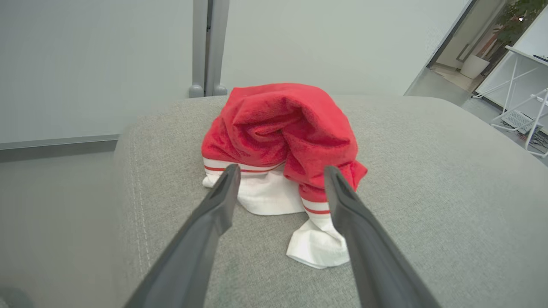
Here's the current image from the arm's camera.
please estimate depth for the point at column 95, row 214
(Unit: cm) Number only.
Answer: 48.6
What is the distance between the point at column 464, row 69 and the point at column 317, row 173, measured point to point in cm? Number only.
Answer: 476.1
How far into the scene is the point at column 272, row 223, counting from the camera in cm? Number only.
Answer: 20.0
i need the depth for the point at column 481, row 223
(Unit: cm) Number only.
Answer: 27.8
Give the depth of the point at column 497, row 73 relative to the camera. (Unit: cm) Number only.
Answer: 281.8
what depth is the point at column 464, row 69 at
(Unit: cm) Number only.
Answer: 340.1
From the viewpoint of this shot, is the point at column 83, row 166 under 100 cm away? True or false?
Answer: True
